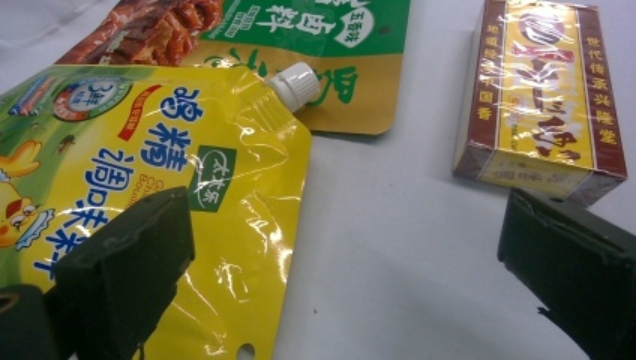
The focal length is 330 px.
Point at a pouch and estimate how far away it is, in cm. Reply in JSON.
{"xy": [150, 173], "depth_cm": 14.9}
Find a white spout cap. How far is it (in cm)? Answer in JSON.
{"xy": [296, 81], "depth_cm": 16.6}
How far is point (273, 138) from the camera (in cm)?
15.7
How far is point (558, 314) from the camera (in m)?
0.072
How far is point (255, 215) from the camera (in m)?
0.141
